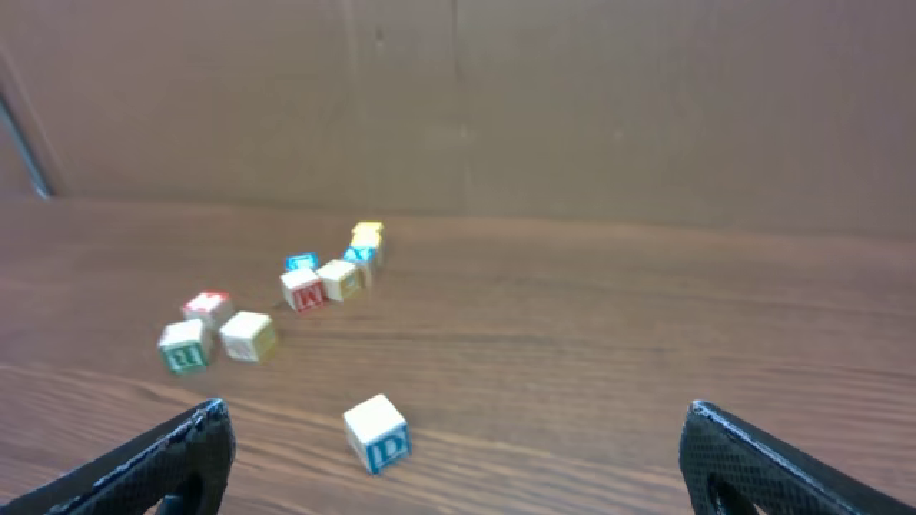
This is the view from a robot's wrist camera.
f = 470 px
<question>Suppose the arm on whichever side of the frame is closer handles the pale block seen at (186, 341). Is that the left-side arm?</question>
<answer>Yes.</answer>
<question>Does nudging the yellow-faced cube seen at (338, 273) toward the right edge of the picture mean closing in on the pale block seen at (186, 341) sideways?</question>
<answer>No.</answer>
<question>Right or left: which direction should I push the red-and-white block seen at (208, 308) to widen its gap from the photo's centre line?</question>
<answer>Left.</answer>
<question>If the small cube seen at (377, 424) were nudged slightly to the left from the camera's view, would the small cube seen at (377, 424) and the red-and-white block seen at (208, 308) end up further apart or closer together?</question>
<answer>Closer together.</answer>
